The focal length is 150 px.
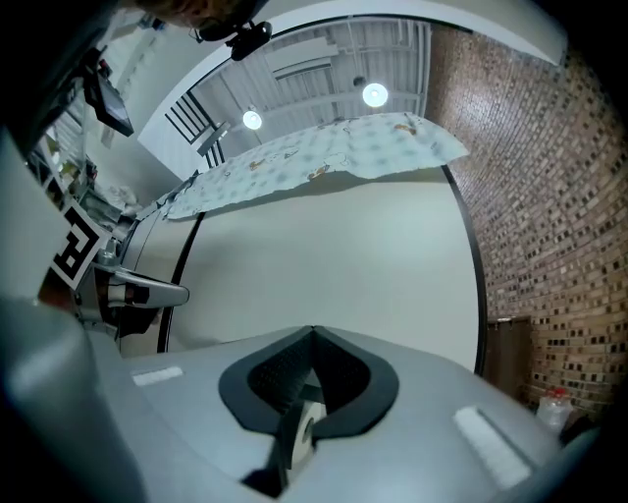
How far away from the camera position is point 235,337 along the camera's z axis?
286mm

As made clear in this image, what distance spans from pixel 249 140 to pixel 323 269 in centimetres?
443.8

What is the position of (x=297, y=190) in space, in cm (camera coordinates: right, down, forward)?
(-4.9, -17.1, 39.6)

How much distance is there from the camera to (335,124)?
0.497 m

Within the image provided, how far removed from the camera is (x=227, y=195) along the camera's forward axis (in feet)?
1.665

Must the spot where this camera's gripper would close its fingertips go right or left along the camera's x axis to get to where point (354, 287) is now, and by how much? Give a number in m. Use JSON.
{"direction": "right", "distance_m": 0.075}

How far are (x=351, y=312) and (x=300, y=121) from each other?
4039 millimetres

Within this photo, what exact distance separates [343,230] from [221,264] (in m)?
0.359

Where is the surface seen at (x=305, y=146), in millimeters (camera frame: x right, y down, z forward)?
(-35, -375, 470)

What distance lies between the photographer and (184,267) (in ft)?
1.564

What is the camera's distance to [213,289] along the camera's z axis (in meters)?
0.368

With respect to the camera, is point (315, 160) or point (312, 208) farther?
point (315, 160)

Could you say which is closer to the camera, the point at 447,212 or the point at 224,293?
the point at 447,212

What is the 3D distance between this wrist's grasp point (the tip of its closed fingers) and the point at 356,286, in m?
0.161

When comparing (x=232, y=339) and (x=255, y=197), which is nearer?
(x=232, y=339)

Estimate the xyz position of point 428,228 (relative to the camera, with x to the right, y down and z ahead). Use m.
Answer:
(0.212, -0.042, 0.237)

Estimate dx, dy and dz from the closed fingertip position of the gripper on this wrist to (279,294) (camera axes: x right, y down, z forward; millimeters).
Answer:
(-67, 36, 186)

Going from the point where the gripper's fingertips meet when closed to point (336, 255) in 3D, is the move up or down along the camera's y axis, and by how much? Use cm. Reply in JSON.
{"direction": "up", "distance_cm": 4.3}

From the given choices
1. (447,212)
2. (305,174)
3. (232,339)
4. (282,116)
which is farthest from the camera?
(282,116)

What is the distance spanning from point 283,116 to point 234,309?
4146mm

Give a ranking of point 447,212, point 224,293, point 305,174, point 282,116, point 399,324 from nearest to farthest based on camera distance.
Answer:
point 399,324 → point 447,212 → point 224,293 → point 305,174 → point 282,116

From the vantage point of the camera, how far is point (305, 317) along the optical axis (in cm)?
25.5

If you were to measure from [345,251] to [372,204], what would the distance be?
121 mm

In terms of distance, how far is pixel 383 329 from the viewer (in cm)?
20.5

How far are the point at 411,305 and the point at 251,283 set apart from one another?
0.326 metres

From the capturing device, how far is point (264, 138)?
3.114m

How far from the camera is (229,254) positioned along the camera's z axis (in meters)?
0.396
